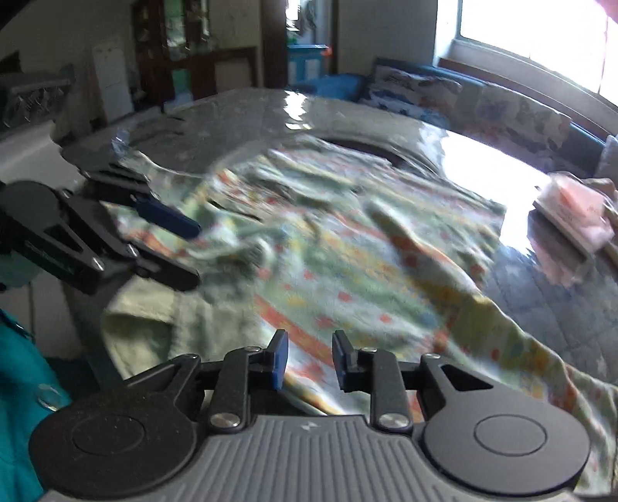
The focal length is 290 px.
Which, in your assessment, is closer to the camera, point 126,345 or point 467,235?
point 126,345

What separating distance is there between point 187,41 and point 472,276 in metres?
4.100

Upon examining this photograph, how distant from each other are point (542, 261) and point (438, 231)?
0.139 metres

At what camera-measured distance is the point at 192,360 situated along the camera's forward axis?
8.7cm

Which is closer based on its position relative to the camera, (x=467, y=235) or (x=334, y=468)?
(x=334, y=468)

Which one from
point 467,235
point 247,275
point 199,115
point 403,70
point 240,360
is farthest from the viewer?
point 403,70

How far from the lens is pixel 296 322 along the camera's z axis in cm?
19.6

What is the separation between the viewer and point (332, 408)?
14.9 centimetres

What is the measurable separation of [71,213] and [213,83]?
11.338 feet

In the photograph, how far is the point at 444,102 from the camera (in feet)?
4.696

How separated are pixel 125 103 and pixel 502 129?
4791 millimetres

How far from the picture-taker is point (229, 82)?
264.5cm

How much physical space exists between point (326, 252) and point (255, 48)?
294.9 cm

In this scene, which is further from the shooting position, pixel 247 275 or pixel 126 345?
pixel 247 275

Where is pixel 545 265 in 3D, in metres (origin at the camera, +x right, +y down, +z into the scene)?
(0.264, -0.002, 0.240)

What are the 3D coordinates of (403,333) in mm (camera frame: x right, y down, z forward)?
(64, 46, 186)

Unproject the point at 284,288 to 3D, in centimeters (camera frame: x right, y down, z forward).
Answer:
(-1.8, 1.6, 21.5)

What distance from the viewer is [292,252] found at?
0.238 m

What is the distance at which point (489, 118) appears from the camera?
1.300 m

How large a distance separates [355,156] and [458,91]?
159.2 centimetres

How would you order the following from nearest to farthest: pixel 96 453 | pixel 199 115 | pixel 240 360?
1. pixel 96 453
2. pixel 240 360
3. pixel 199 115

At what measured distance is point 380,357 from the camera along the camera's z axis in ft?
0.299

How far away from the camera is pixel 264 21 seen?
195.8cm
